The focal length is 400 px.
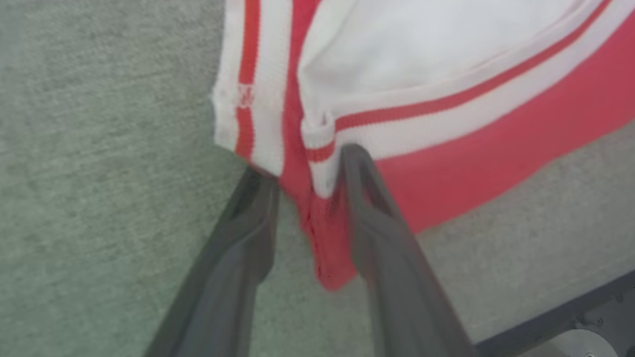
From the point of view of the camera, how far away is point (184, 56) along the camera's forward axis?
92 millimetres

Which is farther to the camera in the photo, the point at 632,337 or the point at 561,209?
the point at 632,337

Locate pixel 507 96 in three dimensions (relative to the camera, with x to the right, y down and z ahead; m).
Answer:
(0.051, -0.022, 0.103)

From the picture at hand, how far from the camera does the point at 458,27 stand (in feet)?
0.318

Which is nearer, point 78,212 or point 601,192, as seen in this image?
point 78,212

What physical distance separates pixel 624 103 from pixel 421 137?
72 millimetres

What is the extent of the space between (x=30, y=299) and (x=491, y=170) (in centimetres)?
12.1

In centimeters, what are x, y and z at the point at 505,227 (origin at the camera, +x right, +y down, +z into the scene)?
(5.8, 1.5, 12.2)

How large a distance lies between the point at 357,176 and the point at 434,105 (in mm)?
30

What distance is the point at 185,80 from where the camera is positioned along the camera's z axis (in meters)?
0.093

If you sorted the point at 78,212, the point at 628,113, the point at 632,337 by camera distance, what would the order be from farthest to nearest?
the point at 632,337 > the point at 628,113 > the point at 78,212

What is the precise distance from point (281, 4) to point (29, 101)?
0.061 metres

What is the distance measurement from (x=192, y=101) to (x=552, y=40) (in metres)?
0.096

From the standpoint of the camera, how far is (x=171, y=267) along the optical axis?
9.9cm

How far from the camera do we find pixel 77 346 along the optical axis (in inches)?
3.91

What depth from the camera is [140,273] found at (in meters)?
0.098

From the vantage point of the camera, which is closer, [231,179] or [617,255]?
[231,179]

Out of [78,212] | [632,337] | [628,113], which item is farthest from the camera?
[632,337]

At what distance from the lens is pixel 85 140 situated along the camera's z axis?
0.092 metres

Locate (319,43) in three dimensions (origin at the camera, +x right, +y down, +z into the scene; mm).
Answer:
(1, -32, 92)

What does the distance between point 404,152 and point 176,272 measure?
0.207ft

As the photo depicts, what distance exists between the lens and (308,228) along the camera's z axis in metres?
0.105

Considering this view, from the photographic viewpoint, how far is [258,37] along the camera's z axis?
3.61 inches
